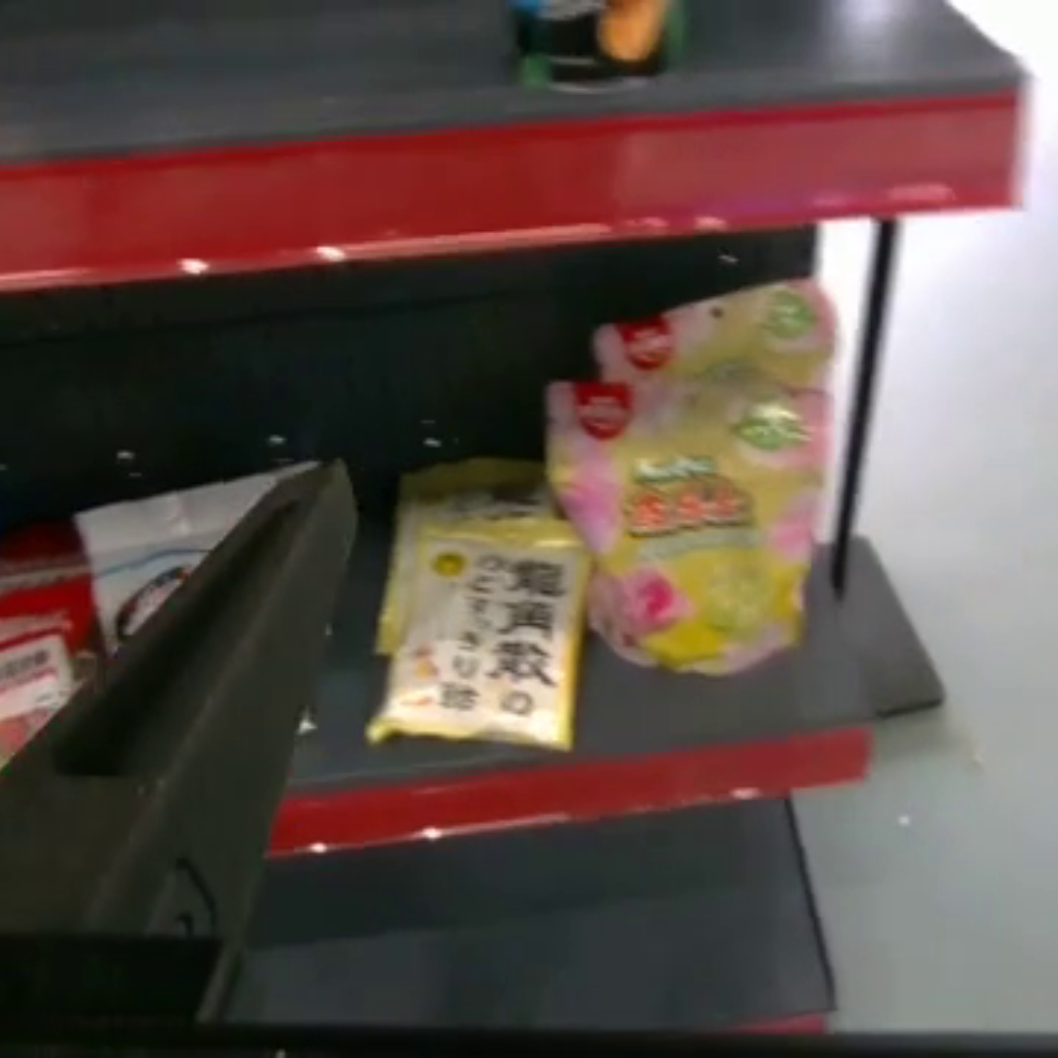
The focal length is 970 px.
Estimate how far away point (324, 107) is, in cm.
33.5
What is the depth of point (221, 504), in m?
0.714
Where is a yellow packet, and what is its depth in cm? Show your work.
Position in the image: (486, 662)
Endpoints: (408, 624), (580, 640)
Apparent size = sqrt((580 - 408)^2 + (640 - 624)^2) = 173 px
Actual size: about 12.0 cm
Depth = focal length * actual size / apparent size = 970 * 12.0 / 173 = 67.3 cm
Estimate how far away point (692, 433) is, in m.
0.580
